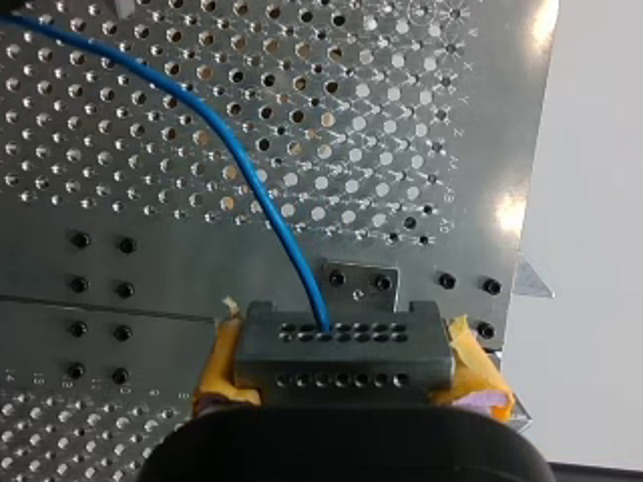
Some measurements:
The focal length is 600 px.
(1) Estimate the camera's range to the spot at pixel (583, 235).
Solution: Around 16.0 in.
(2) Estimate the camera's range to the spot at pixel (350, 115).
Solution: Around 15.1 in.
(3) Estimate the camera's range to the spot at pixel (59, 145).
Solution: Around 15.5 in.
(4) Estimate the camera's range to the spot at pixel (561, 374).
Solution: Around 17.0 in.
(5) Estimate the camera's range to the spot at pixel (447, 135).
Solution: Around 15.1 in.
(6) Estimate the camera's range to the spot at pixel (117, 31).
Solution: Around 15.1 in.
